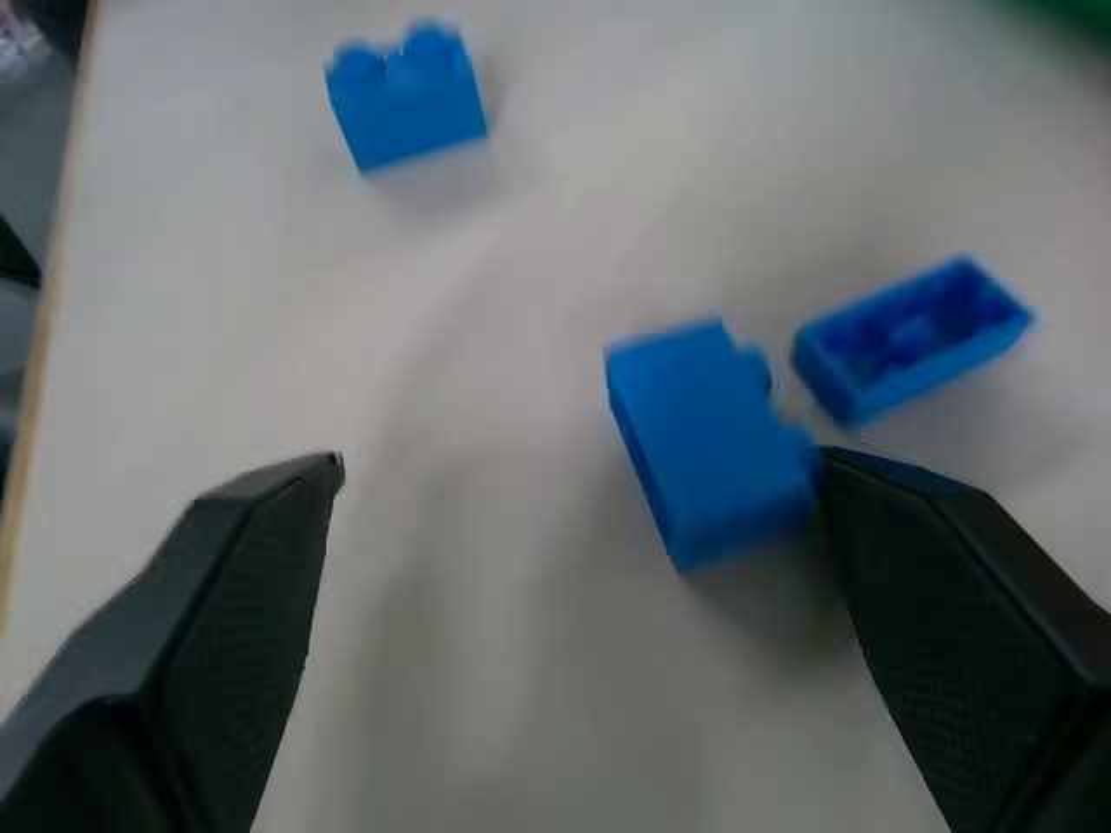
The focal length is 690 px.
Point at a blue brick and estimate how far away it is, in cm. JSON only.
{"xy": [407, 99], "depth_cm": 15.5}
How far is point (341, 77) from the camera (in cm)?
15.4
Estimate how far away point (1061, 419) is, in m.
0.106
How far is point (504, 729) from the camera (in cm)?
9.5
